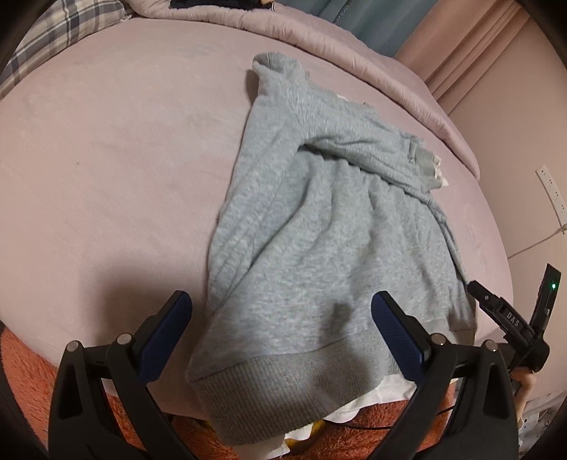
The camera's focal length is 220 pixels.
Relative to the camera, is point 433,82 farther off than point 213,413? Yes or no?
Yes.

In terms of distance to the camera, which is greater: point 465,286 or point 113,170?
point 465,286

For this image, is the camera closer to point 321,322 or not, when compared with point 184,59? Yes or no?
Yes.

